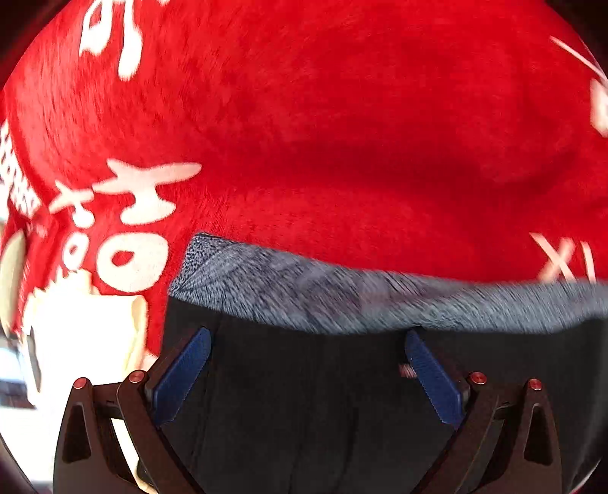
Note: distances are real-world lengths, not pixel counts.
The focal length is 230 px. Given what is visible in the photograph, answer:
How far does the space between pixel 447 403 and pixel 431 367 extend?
0.02m

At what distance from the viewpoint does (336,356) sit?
0.388 feet

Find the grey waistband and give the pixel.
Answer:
(342, 296)

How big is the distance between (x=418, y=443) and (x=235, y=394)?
0.10 metres

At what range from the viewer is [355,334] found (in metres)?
0.12

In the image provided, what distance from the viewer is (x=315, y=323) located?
0.409 ft

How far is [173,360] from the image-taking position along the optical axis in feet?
0.26

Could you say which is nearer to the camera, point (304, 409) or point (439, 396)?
point (439, 396)

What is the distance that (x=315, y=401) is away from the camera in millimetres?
109

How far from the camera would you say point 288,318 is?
0.13 m

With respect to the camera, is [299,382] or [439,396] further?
[299,382]

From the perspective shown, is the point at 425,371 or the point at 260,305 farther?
the point at 260,305

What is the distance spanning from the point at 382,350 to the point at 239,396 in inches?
3.29

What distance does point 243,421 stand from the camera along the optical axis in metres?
0.10

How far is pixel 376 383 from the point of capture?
11.0 centimetres

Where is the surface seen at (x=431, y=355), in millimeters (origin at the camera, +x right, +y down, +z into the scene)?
(54, 43, 85)

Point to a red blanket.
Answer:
[342,133]

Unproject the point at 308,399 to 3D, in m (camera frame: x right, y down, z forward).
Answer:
(0.002, 0.076, 0.109)
